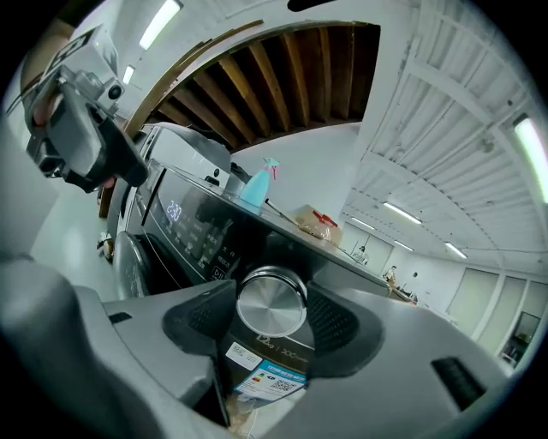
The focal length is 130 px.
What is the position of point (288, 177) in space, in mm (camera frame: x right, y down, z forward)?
(189, -554, 1690)

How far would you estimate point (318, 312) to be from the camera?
71 millimetres

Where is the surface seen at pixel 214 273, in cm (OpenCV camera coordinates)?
(-5.9, 5.4, 11.2)

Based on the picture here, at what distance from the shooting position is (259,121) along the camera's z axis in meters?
1.415

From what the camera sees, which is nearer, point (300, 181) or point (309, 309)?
point (309, 309)

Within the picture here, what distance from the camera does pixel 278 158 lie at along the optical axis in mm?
1717

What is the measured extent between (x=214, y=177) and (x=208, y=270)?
736 millimetres

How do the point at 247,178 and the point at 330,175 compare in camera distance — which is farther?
the point at 330,175

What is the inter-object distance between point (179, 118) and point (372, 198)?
16.695 feet

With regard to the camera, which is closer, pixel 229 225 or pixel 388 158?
pixel 229 225

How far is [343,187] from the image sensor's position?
6.033ft

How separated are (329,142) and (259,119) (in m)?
1.000

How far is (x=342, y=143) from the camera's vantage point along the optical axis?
5.061ft

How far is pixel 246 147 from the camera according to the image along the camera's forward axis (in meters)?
1.820

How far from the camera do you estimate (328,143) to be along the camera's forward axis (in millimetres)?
1572

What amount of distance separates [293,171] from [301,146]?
0.401 metres

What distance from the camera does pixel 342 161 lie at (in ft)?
5.186

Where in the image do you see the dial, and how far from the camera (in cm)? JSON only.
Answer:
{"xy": [271, 301], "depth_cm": 8.5}
